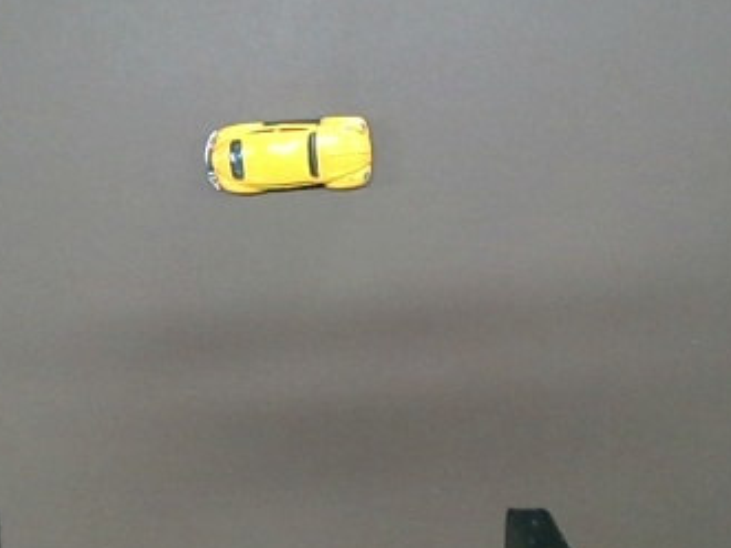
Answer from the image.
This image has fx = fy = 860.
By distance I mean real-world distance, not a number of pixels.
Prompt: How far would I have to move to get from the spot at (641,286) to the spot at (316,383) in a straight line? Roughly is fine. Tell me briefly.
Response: Looks like 23 cm.

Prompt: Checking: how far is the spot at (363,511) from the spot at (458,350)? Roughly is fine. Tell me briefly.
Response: Approximately 13 cm.

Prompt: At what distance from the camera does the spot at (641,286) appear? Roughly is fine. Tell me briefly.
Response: The spot at (641,286) sits about 60 cm away.

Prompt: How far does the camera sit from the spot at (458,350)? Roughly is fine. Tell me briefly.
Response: Approximately 61 cm.

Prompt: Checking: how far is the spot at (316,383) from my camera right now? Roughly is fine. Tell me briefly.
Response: Looks like 61 cm.

